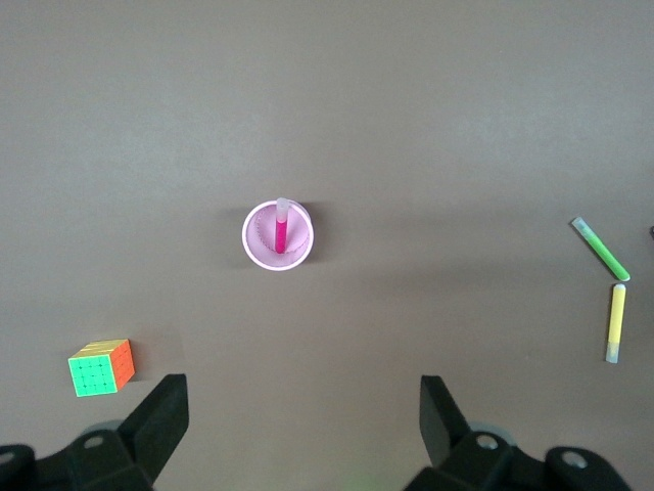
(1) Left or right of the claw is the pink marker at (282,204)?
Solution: Left.
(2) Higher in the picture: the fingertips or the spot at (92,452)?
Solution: The fingertips.
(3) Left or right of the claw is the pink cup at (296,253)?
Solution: Left.
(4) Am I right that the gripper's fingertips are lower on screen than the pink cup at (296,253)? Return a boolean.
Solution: True.
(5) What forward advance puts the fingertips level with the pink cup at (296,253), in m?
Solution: ~0.401 meters.
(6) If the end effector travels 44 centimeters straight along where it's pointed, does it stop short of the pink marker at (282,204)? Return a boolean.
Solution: False
